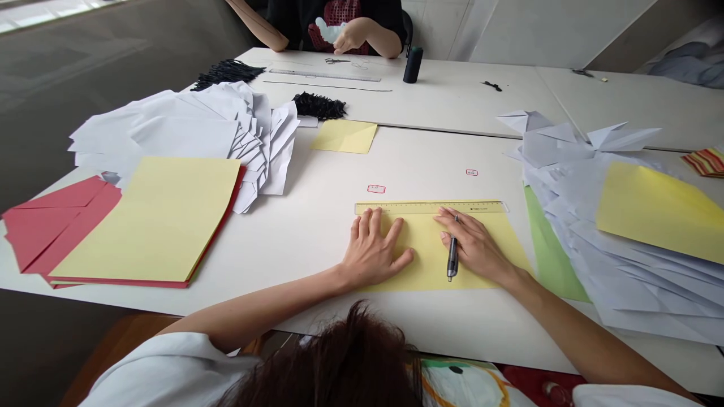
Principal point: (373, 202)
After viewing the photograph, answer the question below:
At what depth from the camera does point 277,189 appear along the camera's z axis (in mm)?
370

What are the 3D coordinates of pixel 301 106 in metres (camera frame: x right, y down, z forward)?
(-0.194, -0.343, 0.479)

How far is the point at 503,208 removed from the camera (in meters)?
0.369

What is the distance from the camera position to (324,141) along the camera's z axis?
46.4cm

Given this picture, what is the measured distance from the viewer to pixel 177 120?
1.319 feet

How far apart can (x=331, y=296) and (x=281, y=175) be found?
314 millimetres

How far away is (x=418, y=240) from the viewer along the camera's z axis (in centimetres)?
32.8

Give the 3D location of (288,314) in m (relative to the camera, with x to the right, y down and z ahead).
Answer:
(-0.110, 0.192, 0.231)

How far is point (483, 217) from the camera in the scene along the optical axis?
357mm

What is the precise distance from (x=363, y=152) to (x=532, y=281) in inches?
17.68

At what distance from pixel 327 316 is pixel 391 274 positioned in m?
0.111

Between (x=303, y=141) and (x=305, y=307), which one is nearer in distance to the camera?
(x=305, y=307)

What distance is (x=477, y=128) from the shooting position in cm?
48.1

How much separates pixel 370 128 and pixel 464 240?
1.418 ft

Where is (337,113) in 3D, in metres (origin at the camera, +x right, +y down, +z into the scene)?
(-0.101, -0.336, 0.501)

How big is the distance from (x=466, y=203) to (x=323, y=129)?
43.7 centimetres

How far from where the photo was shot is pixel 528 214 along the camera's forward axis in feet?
1.210

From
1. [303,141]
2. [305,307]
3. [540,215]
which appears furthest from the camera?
[303,141]

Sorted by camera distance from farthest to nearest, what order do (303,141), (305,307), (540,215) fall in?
(303,141), (540,215), (305,307)

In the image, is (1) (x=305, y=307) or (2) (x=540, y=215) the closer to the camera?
(1) (x=305, y=307)

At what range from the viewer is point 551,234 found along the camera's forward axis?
34.2 cm

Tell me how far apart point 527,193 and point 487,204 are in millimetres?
106
